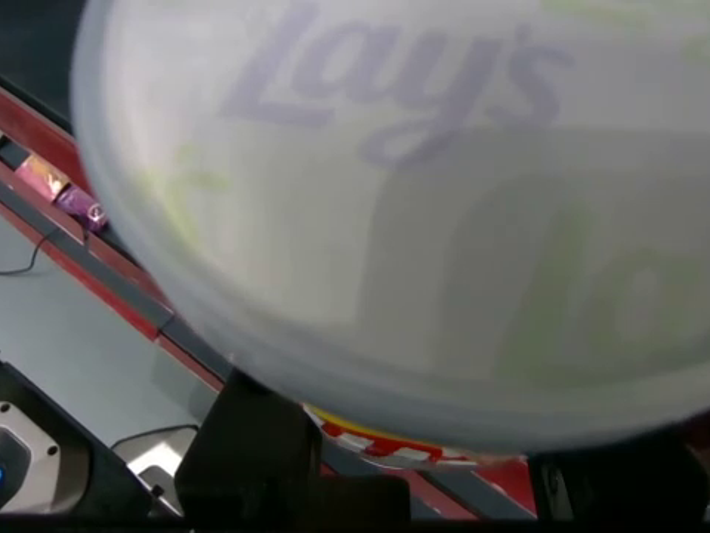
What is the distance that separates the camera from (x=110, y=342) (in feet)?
4.01

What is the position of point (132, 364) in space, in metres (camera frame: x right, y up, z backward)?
(-0.540, -0.240, -1.191)

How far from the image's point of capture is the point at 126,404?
115.5cm

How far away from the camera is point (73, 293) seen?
1.29 m

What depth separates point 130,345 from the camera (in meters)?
1.21

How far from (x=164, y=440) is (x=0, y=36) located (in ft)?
2.48

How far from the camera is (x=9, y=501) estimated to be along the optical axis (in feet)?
1.24

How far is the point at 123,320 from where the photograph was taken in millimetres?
1240

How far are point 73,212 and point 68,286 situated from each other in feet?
1.83

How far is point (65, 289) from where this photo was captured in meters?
1.30

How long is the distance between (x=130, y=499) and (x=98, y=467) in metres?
0.04

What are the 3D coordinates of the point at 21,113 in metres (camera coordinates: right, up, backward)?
(-0.274, 0.126, -0.406)

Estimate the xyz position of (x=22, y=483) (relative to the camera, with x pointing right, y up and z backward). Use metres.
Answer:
(-0.258, -0.168, -0.383)

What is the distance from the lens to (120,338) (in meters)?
1.22

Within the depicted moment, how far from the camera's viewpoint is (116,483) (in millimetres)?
403

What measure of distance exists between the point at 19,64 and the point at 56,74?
39 mm
